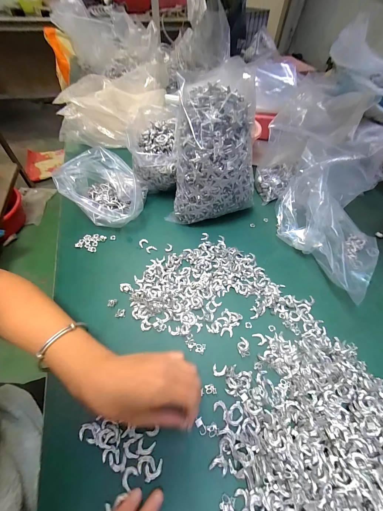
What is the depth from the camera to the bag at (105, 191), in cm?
43.9
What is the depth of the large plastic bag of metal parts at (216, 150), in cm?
40.9
